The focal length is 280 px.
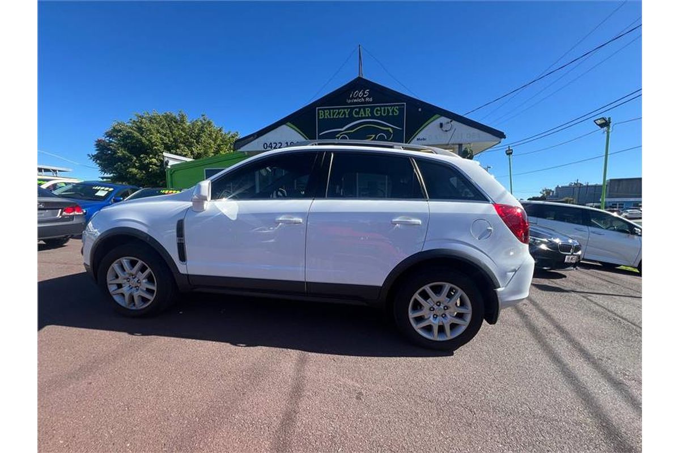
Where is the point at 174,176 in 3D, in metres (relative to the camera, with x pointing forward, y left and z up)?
(15.70, 9.15, 2.78)

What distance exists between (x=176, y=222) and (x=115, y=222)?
794 mm

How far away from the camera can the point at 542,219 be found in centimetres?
771

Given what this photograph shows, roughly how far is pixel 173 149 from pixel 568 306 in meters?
25.6

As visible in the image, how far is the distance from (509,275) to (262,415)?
234cm

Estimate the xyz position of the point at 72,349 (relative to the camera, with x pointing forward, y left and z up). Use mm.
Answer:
(2580, 2433, -1117)

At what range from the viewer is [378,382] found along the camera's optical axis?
2258 millimetres

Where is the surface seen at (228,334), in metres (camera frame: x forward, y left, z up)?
(2.92, 1.15, -1.11)

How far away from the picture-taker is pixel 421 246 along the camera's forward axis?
103 inches

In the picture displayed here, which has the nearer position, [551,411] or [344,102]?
[551,411]

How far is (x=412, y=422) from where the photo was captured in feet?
6.15

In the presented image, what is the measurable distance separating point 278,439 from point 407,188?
7.31 feet

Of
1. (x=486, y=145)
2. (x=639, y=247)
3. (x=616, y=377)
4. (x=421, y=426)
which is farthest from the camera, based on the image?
(x=486, y=145)

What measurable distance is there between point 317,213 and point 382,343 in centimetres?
145

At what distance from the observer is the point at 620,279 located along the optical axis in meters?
6.12

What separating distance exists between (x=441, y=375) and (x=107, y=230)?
374 cm

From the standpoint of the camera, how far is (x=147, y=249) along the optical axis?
3.15 m

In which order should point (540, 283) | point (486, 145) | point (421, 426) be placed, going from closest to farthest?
point (421, 426)
point (540, 283)
point (486, 145)

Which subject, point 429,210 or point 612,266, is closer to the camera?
point 429,210

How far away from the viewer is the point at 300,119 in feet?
35.2

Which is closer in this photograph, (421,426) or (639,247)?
(421,426)

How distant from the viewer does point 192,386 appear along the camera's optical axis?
2.14 meters

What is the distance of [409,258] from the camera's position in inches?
104
